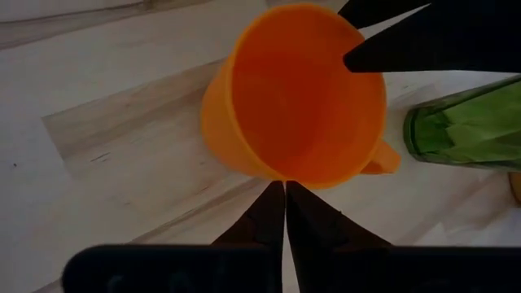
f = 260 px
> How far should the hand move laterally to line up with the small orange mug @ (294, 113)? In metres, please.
I need to move sideways to line up with the small orange mug @ (294, 113), and the move is 0.013m right.
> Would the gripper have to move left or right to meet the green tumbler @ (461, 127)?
The lateral correction needed for the green tumbler @ (461, 127) is to the right.
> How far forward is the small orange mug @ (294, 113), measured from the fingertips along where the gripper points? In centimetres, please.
The fingertips would draw level with the small orange mug @ (294, 113) after a forward move of 9.2cm.
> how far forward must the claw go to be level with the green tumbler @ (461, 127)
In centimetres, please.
The fingertips would draw level with the green tumbler @ (461, 127) after a forward move of 11.1cm.
